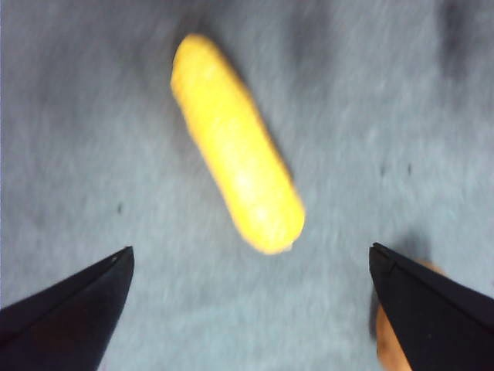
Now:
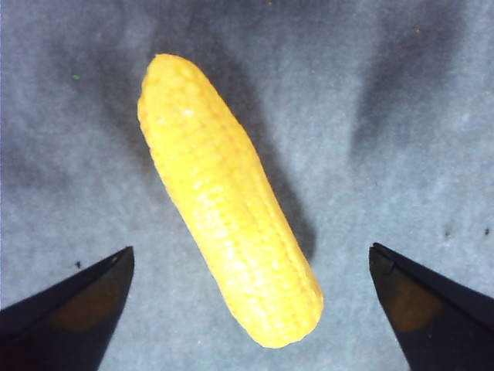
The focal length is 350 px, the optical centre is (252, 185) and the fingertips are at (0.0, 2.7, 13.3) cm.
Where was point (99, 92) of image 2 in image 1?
[137, 71]
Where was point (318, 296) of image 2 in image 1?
[300, 208]
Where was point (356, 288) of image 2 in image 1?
[325, 218]
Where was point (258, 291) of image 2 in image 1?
[261, 201]
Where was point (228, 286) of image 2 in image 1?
[239, 202]
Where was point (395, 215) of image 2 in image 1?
[346, 159]
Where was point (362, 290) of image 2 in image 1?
[329, 220]
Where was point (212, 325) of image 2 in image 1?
[222, 257]
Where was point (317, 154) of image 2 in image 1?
[288, 113]
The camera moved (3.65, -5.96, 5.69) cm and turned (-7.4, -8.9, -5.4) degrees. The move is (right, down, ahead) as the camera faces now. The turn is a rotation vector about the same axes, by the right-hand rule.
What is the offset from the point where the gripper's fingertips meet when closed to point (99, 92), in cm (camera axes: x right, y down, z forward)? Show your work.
Same point in image 1: (137, 71)
Lens distortion: small
Without the rotation = (137, 71) rotated by (7.4, 8.9, 5.4) degrees = (204, 16)
Shift in x = 204 - 99 = 105 px
Pixels from centre = 204 - 252 = -48 px
Depth = (focal length × move right - pixels from centre × move ahead) / shift = (350 × 3.65 - (-48) × 5.69) / 105 = (1277.5 - (-273.12)) / 105 = 1550.62 / 105 = 14.8 cm
Right of the camera = (x - centre x) × depth / focal length = (99 - 252) × 14.8 / 350 = -6.5 cm
Down from the camera = (y - centre y) × depth / focal length = (92 - 185) × 14.8 / 350 = -3.9 cm
Offset = (right, down, depth) - fingertips = (-6.5, -3.9, 14.8) - (0.0, 2.7, 13.3) = (-6.5, -6.6, 1.5) cm
Between the fingers? no
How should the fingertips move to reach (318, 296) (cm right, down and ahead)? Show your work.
Same point in image 1: (300, 208)
Lens distortion: small
Without the rotation = (300, 208) rotated by (7.4, 8.9, 5.4) degrees = (357, 170)
Shift in y = 170 - 296 = -126 px
Pixels from centre = 170 - 185 = -15 px
Depth = (focal length × move down - pixels from centre × move ahead) / shift = (350 × (-5.96) - (-15) × 5.69) / (-126) = (-2086 - (-85.35)) / (-126) = -2000.65 / (-126) = 15.9 cm
Right of the camera = (x - centre x) × depth / focal length = (318 - 252) × 15.9 / 350 = 3.0 cm
Down from the camera = (y - centre y) × depth / focal length = (296 - 185) × 15.9 / 350 = 5.0 cm
Offset = (right, down, depth) - fingertips = (3.0, 5.0, 15.9) - (0.0, 2.7, 13.3) = (3.0, 2.3, 2.6) cm
Between the fingers? no
